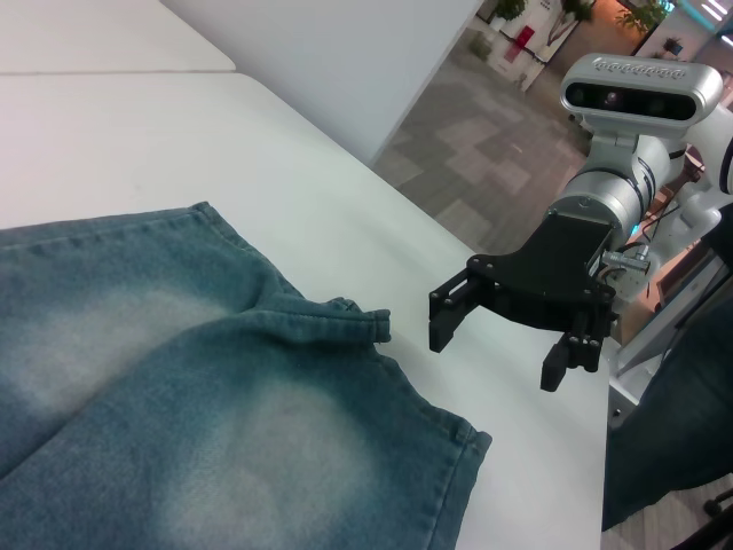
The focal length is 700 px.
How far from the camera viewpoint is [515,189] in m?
3.624

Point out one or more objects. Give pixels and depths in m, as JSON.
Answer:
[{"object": "leg hems", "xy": [381, 327], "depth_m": 0.466}]

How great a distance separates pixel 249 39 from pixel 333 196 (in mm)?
318

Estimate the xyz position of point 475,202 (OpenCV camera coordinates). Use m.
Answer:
(0.516, -0.335, 3.076)

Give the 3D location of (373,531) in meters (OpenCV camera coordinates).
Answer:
(0.008, 0.126, 0.350)

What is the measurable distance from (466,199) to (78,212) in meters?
2.690

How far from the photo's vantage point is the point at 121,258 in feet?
1.382

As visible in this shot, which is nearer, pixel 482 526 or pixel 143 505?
pixel 143 505

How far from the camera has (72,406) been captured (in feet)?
1.040

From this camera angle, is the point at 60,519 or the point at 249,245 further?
the point at 249,245

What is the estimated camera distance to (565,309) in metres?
0.401

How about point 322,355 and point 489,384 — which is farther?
point 489,384

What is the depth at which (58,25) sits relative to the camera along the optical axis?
2.125ft

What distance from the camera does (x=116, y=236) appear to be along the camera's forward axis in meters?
0.436

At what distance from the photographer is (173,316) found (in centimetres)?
40.6

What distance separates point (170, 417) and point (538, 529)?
249 millimetres

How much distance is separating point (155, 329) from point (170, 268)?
0.208 ft

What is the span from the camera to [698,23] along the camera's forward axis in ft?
18.574
